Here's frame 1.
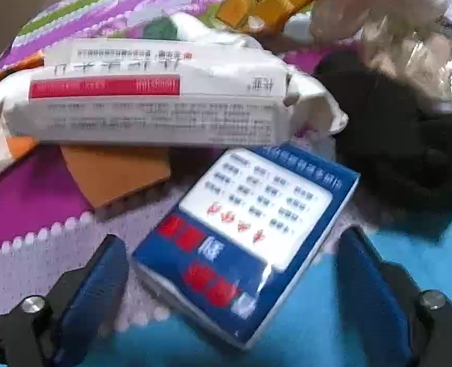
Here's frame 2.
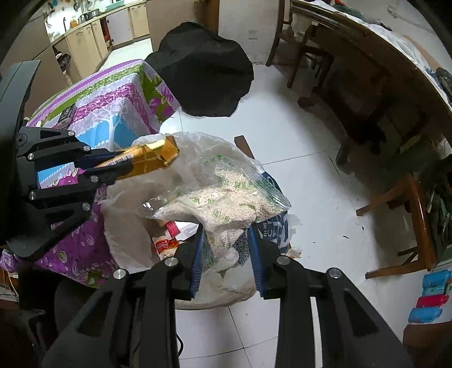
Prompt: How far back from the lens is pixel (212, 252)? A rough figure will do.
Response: 4 inches

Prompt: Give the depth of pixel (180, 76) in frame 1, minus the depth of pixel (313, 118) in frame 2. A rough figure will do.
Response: -36 inches

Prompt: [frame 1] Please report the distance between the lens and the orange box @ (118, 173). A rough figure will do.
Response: 5 inches

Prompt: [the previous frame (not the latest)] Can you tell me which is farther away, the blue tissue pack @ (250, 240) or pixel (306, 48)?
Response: pixel (306, 48)

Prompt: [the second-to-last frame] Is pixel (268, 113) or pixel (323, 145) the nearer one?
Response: pixel (268, 113)

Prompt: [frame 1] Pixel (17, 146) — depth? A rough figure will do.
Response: 7 inches

